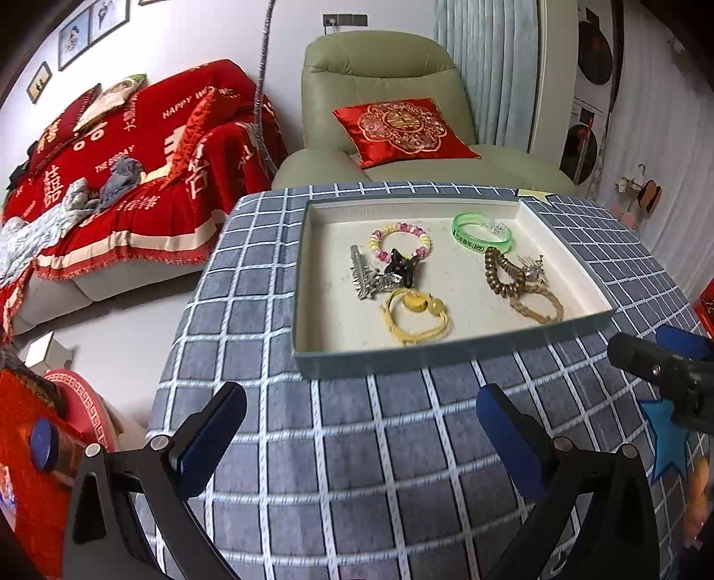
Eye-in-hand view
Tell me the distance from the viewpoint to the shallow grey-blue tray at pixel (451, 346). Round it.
Roughly 17 cm from the viewpoint.
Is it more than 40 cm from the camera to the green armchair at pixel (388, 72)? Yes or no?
yes
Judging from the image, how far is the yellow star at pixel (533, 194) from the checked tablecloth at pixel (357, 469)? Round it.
Looks like 53 cm.
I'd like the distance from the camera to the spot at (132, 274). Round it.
Close to 80 cm.
